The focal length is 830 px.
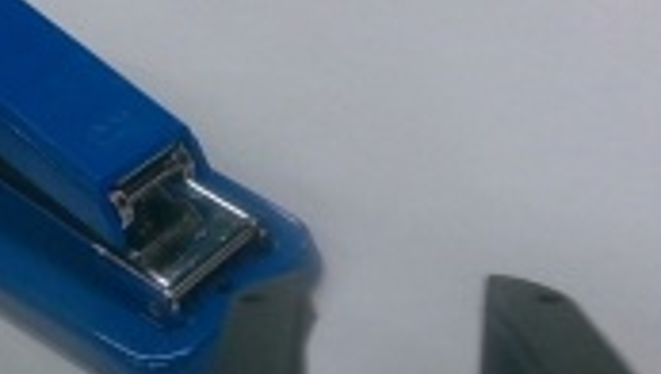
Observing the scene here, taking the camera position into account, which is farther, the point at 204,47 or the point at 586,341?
the point at 204,47

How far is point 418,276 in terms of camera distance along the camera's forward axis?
173 mm

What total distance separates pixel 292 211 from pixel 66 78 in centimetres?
5.8

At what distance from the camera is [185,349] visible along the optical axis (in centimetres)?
14.8

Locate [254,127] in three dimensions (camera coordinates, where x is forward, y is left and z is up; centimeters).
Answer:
(21.6, 2.0, 1.5)

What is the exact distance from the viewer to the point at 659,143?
0.199 meters

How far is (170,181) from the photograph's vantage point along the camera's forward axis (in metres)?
0.158

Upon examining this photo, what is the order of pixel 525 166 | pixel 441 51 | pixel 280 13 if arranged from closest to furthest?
1. pixel 525 166
2. pixel 441 51
3. pixel 280 13

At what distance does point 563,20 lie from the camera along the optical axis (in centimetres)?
24.3

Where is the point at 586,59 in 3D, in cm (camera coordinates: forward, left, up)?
(22.8, -6.8, 3.3)

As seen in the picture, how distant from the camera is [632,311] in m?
0.162

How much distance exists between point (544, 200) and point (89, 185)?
0.099m

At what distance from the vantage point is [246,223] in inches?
6.46

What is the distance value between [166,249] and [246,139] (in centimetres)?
6.1

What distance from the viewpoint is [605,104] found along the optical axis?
212 mm

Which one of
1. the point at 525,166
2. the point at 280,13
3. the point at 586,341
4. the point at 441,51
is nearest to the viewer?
the point at 586,341

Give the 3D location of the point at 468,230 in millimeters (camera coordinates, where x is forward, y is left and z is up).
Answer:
(182, -30, -10)

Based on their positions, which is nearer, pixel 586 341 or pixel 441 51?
pixel 586 341

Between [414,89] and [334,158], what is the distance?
34 mm

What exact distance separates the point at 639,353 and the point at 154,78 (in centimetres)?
14.9

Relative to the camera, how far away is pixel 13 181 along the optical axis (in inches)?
6.79

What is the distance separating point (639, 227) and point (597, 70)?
0.059 meters
